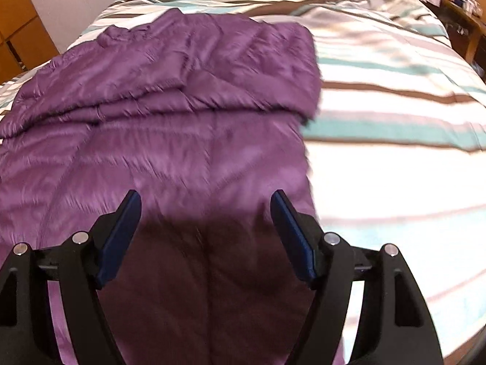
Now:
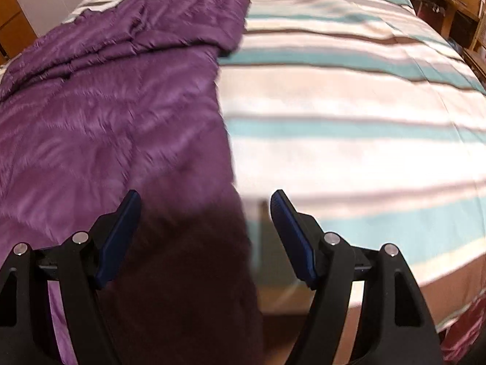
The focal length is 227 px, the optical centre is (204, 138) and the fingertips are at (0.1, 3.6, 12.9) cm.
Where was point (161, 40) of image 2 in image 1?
[228, 98]
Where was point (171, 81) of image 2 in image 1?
[254, 170]
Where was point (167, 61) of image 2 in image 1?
[240, 133]
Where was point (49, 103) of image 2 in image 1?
[74, 162]
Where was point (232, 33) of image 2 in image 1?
[313, 95]
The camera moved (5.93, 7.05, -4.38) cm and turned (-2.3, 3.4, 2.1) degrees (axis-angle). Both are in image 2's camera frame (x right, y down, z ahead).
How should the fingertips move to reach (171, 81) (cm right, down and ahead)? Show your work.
Match in image 1: (254, 170)
Lens distortion: small
With the camera's turn undone = (254, 170) rotated by (2.3, -3.4, -2.1) degrees = (241, 159)
Disparity in y = 159 - 81 = 78 px
Pixels from centre = 159 - 138 = 21 px
Depth = (focal length * move down - pixels from centre * move ahead) / disparity = (227 * 7.05 - 21 * (-4.38)) / 78 = (1600.35 - (-91.98)) / 78 = 1692.33 / 78 = 21.7 cm
Right of the camera: about -3.2 cm
Down from the camera: about -5.6 cm
Offset = (right, down, depth) - fingertips = (-3.2, -5.6, 21.7) - (0.1, 3.6, 12.9) = (-3.3, -9.2, 8.8) cm
Would the fingertips close on that exact spot? no
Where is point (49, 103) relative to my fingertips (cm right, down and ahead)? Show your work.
Match in image 1: (74, 162)
Lens distortion: too large to triangulate
Depth by eye: about 23.8 cm
Right of the camera: about -19.9 cm
Down from the camera: about -4.5 cm
Offset = (right, down, depth) - fingertips = (-19.9, -4.5, 23.8) - (0.1, 3.6, 12.9) = (-20.0, -8.1, 10.9) cm
Would the fingertips close on that exact spot? no
